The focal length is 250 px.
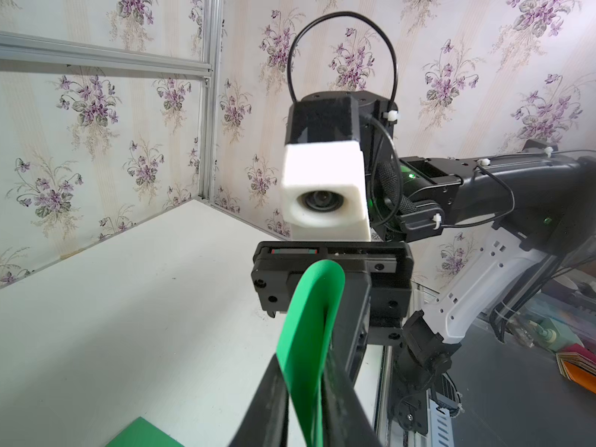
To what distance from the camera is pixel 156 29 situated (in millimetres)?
604

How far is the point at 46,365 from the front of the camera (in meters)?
0.403

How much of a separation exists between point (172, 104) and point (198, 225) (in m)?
0.333

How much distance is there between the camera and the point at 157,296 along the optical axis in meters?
0.544

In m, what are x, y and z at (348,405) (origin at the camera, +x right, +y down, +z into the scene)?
(0.014, 0.045, 0.067)

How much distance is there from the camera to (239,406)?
41.3 cm

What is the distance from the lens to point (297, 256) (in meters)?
0.165

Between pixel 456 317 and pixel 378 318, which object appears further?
pixel 456 317

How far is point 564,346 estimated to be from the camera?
25.65 inches

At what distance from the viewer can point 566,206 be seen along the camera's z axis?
299 millimetres

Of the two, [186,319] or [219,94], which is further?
[219,94]

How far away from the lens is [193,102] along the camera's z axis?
78.2cm

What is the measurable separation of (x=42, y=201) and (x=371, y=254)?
26.64 inches

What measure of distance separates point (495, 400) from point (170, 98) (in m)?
1.046

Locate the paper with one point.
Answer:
[308,328]

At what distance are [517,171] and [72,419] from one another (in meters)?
0.639

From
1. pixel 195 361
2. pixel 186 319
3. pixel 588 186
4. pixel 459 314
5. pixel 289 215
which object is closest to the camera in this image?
pixel 289 215

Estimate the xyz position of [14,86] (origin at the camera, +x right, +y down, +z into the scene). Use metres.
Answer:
(-0.473, -0.215, 0.432)
